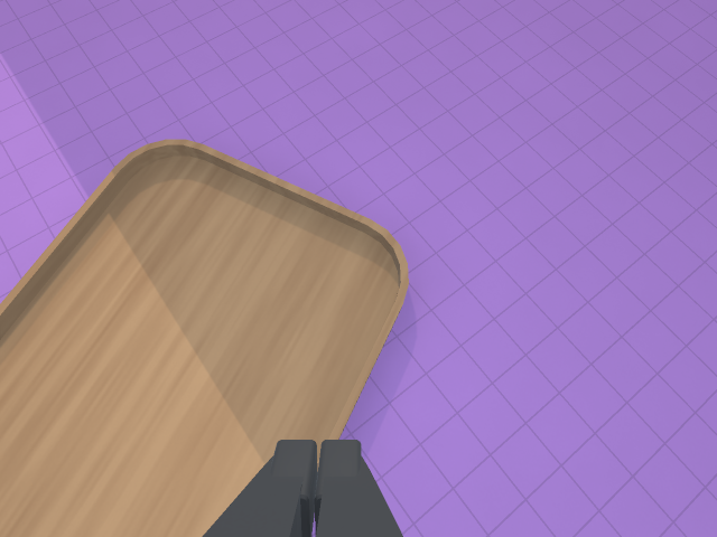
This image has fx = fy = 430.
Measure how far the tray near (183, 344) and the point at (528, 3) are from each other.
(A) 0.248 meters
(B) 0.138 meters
(A) 0.248 meters
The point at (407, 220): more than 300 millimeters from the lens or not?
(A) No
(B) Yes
(A) No
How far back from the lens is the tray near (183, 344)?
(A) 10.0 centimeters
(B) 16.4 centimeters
(B) 16.4 centimeters
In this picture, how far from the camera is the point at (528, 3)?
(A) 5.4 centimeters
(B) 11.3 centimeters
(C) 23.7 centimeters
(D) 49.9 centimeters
(C) 23.7 centimeters
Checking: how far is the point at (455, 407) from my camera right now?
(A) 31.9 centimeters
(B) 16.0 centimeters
(B) 16.0 centimeters
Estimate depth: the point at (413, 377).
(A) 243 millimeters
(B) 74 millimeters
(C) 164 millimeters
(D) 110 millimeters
(C) 164 millimeters
